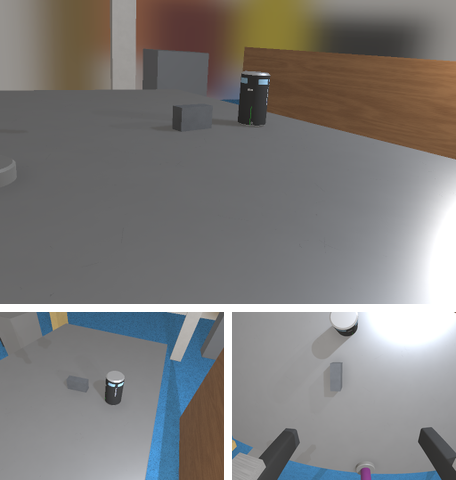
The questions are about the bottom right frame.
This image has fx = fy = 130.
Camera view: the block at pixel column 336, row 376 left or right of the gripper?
left
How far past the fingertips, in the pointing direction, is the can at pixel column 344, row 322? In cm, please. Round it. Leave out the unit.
20
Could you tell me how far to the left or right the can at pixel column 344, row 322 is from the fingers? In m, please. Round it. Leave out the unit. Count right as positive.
-0.03
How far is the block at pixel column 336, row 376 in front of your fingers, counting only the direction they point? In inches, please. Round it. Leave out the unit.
11
